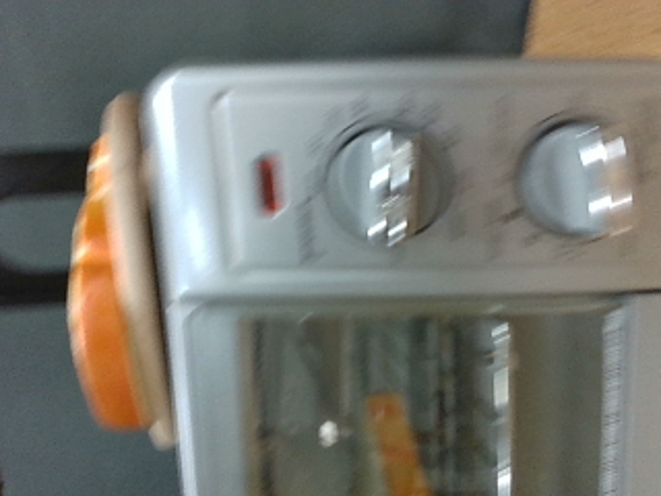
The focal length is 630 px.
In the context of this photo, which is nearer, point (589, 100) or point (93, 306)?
point (589, 100)

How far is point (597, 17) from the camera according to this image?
36.7cm

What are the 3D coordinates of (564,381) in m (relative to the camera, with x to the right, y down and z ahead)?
(0.081, 0.049, 0.231)

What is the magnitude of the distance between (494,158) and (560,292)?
51 mm

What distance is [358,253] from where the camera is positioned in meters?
0.20

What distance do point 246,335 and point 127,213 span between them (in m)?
0.08

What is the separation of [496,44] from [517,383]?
0.984ft

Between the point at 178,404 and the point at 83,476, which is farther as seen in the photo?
the point at 83,476

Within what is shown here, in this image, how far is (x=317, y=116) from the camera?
0.20 m

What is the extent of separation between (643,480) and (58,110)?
0.42m

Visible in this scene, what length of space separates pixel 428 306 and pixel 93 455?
50.1 cm

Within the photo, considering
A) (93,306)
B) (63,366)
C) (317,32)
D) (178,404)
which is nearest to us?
(178,404)

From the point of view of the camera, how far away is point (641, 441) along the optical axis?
231mm

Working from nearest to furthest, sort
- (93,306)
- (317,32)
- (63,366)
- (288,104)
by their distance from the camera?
(288,104)
(93,306)
(317,32)
(63,366)

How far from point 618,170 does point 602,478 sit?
0.12 meters

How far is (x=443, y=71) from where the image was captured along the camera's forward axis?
0.20 m

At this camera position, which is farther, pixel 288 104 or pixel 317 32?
pixel 317 32

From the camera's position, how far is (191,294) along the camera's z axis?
21.4 centimetres

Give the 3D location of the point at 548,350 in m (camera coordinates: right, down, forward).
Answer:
(0.074, 0.037, 0.228)

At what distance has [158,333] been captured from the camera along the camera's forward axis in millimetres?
273

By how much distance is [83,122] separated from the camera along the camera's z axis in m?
0.46

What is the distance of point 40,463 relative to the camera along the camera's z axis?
0.60m

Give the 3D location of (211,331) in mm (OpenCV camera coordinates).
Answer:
(-45, 29, 218)
